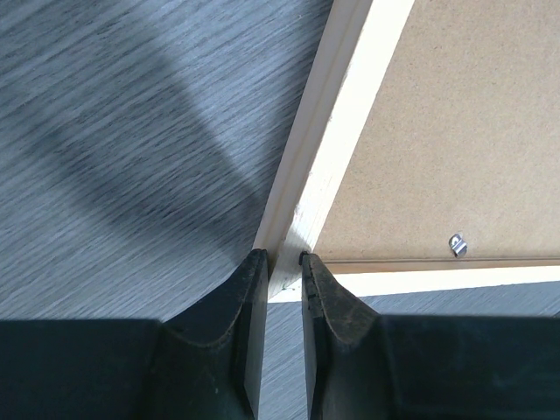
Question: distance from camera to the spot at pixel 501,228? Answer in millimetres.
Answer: Somewhere near 219 mm.

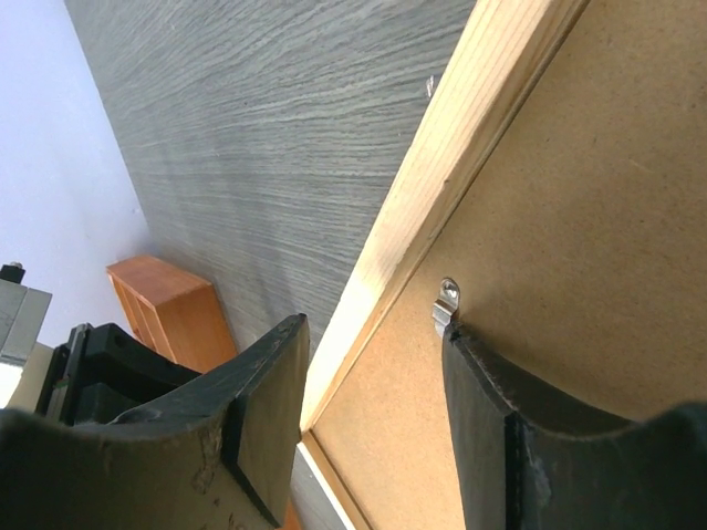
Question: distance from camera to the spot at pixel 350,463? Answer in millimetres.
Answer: Somewhere near 268 mm.

